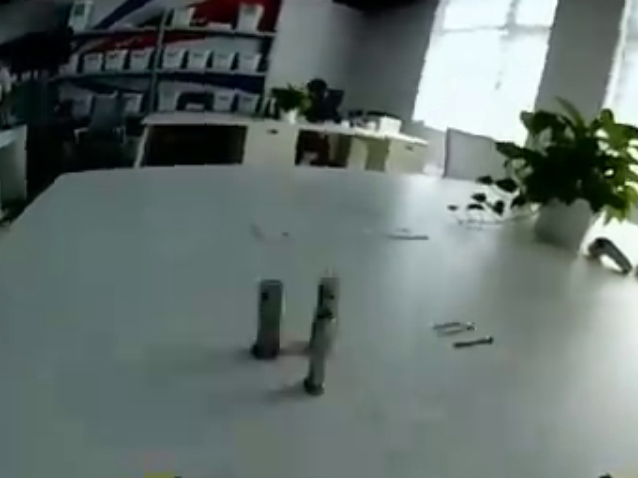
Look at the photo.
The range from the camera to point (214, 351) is 29.1 centimeters.
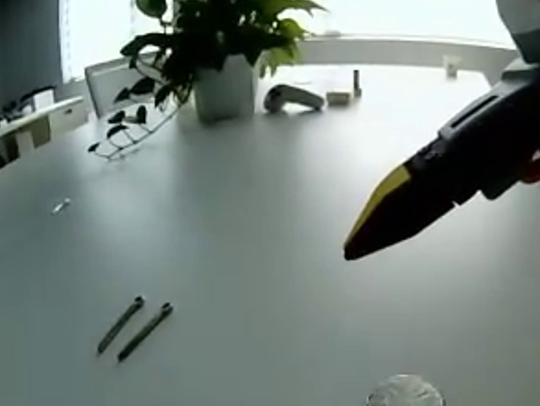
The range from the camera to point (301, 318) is 22.1 centimeters.
